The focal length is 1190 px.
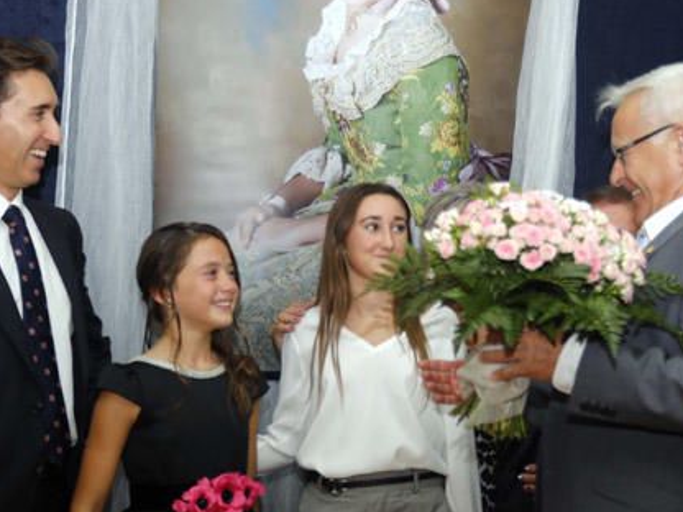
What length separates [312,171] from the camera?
3837 millimetres

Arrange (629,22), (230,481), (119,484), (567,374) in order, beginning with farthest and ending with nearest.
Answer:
(629,22)
(119,484)
(230,481)
(567,374)

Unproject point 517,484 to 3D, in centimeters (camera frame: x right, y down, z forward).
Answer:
(46, 59, 305)

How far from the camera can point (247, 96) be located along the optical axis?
151 inches

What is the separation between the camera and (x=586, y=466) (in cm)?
221

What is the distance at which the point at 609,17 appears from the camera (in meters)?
4.13

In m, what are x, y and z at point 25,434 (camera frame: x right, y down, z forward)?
(-0.71, 0.40, 2.69)

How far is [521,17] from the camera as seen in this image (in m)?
4.01

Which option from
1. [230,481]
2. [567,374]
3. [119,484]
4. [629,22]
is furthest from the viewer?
[629,22]

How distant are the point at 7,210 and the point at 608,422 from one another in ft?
5.02

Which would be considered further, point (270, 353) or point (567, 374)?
point (270, 353)

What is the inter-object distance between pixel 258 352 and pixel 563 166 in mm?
1163

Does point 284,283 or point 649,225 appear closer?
point 649,225

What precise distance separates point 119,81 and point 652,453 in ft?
6.91

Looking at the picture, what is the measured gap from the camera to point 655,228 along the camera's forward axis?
231cm

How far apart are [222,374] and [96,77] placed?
1139mm

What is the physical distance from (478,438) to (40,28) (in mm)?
1816

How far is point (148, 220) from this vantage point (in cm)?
363

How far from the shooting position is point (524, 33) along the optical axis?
13.1 feet

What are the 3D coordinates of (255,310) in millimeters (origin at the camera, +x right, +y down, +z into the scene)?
(-270, 173, 3749)

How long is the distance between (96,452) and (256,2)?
1.71m

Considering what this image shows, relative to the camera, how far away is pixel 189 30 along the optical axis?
12.5 feet

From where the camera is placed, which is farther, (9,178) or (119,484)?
(119,484)
